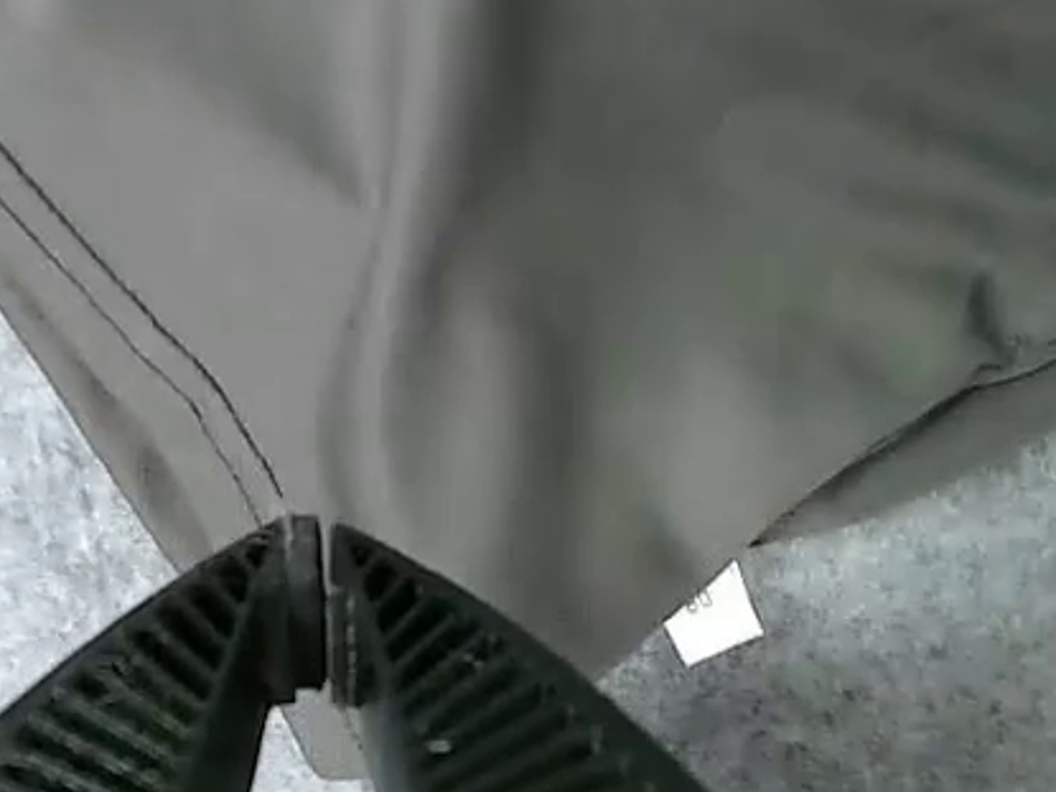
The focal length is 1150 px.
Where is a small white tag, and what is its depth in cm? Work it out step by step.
Position in the image: (708, 615)
Endpoints: (670, 634), (749, 598)
Span in pixels = √((749 - 670)² + (634 - 598)²) = 87 px
Physical span ≈ 1.6 cm
Depth = focal length · physical span / span in pixels = 1150 · 1.6 / 87 = 21.1 cm
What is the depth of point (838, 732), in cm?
22.0
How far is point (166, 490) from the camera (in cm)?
21.9
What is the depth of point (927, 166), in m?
0.196
